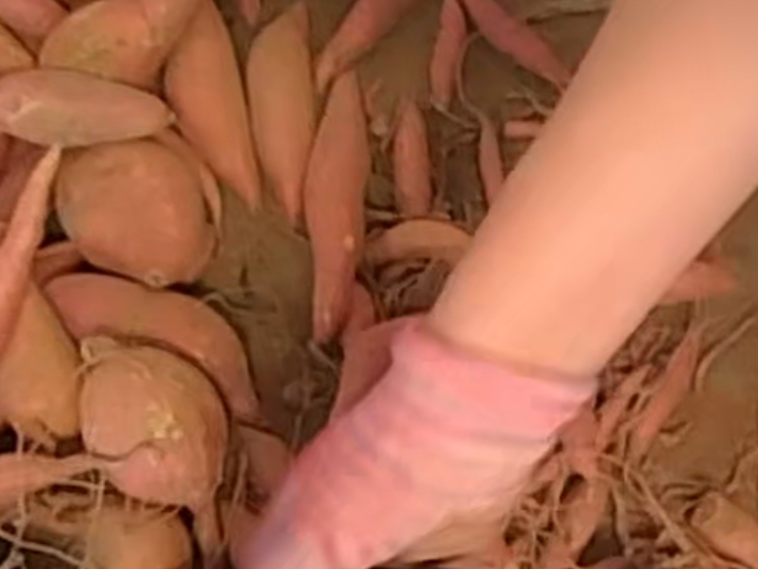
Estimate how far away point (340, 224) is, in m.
0.583
